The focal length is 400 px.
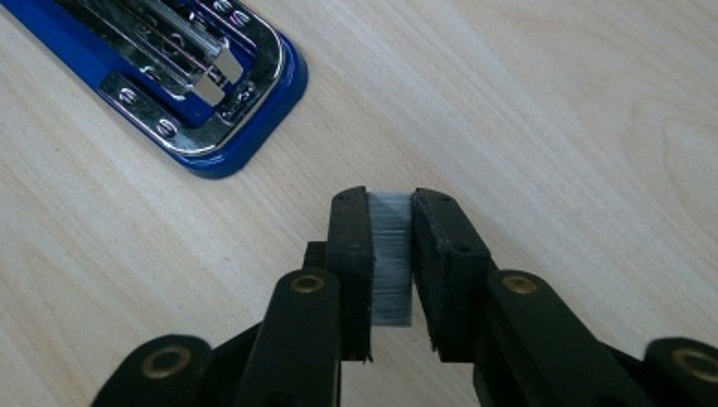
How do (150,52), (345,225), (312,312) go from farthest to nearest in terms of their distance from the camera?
(150,52)
(345,225)
(312,312)

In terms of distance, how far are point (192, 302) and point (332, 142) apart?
7.4 cm

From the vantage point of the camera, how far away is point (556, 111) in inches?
5.57

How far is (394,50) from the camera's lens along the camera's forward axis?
14.6cm

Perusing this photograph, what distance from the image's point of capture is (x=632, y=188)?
13.8cm

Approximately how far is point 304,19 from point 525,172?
98 mm

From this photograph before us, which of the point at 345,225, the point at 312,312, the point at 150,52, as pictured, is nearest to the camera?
the point at 312,312

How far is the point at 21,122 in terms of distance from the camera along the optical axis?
148 mm

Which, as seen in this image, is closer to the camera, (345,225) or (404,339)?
(345,225)

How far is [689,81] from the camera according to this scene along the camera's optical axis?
14.1cm

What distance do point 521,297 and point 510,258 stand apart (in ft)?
0.239

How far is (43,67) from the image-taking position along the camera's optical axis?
0.150 metres

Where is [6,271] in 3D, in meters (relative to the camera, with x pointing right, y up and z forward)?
(-0.126, -0.024, 0.142)

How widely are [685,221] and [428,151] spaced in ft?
0.296

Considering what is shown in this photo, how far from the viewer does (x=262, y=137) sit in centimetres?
13.9

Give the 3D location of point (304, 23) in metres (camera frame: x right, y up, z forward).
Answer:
(-0.020, 0.068, 0.148)

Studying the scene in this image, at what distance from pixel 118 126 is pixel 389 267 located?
11.6 cm

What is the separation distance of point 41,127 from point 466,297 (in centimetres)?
16.3

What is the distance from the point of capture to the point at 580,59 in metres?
0.143

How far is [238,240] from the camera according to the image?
0.459ft

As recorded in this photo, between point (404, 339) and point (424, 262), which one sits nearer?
point (424, 262)

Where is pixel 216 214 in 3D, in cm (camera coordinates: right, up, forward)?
(-5.0, -0.4, 14.1)
